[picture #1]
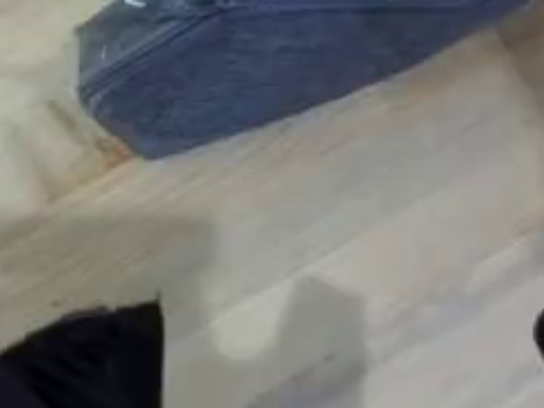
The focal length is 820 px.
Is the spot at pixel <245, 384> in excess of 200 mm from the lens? yes
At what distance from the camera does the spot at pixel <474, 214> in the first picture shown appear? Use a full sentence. From the lens, the spot at pixel <474, 214> in the first picture shown is about 461 mm away.
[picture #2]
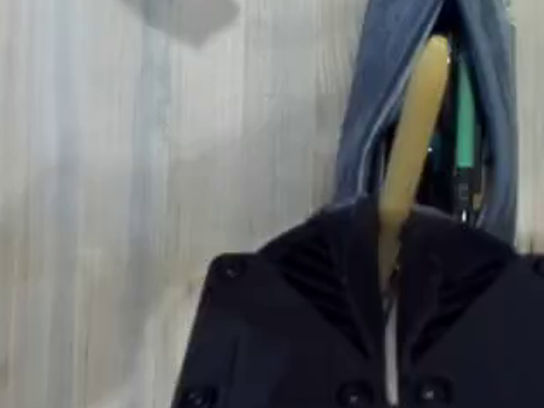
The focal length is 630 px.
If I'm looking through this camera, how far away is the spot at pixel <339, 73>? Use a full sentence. The spot at pixel <339, 73> is at a depth of 390 mm.
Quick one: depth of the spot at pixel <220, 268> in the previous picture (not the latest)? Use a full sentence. The spot at pixel <220, 268> in the previous picture (not the latest) is at a depth of 419 mm.
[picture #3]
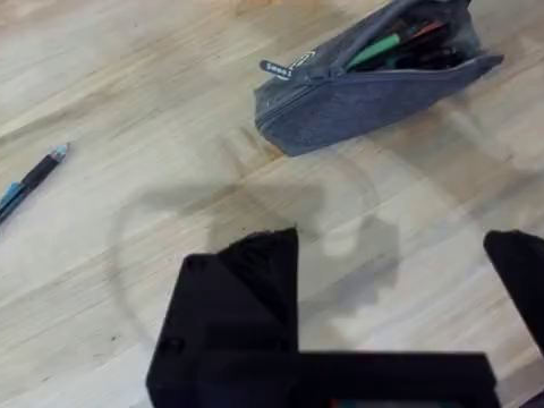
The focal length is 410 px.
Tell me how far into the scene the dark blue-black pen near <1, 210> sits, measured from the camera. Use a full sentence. Looking through the camera, the dark blue-black pen near <1, 210> is about 386 mm away.
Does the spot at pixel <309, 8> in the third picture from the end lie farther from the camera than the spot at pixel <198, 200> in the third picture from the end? no
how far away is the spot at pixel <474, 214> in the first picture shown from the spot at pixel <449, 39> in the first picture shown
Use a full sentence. The 3D distance between the spot at pixel <449, 39> in the first picture shown and the spot at pixel <474, 214> in the first picture shown comes to 105 mm.
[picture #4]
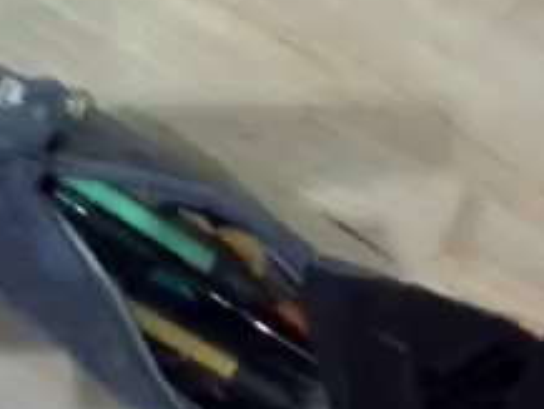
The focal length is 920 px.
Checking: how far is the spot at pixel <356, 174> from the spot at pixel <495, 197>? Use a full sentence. The distance separating the spot at pixel <356, 174> and the spot at pixel <495, 197> is roughly 64 mm.
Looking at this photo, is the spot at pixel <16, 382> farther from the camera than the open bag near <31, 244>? yes
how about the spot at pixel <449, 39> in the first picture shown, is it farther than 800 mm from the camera no
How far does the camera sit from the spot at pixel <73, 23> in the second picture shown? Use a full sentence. The depth of the spot at pixel <73, 23> in the second picture shown is 421 mm.
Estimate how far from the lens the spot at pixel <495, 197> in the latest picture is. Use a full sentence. Looking through the camera, the spot at pixel <495, 197> in the latest picture is about 456 mm away.
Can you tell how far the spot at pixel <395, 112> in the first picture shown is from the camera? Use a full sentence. In camera coordinates, the spot at pixel <395, 112> in the first picture shown has a depth of 454 mm.
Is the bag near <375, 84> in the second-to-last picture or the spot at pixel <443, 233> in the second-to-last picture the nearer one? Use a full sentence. When the bag near <375, 84> in the second-to-last picture and the spot at pixel <443, 233> in the second-to-last picture are compared by distance to the camera, the closer is the bag near <375, 84> in the second-to-last picture.
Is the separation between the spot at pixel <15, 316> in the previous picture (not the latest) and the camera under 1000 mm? yes
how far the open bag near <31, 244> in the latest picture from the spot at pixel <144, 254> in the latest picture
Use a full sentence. The distance of the open bag near <31, 244> in the latest picture from the spot at pixel <144, 254> in the latest picture is about 59 mm.
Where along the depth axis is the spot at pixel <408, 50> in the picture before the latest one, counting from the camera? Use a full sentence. The spot at pixel <408, 50> in the picture before the latest one lies at roughly 393 mm from the camera.
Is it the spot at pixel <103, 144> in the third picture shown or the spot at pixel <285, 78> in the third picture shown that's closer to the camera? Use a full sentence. Between the spot at pixel <103, 144> in the third picture shown and the spot at pixel <285, 78> in the third picture shown, the one that comes first in depth is the spot at pixel <285, 78> in the third picture shown.
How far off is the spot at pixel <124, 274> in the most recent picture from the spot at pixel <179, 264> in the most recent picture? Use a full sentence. From the spot at pixel <179, 264> in the most recent picture to the spot at pixel <124, 274> in the most recent picture it is 24 mm.
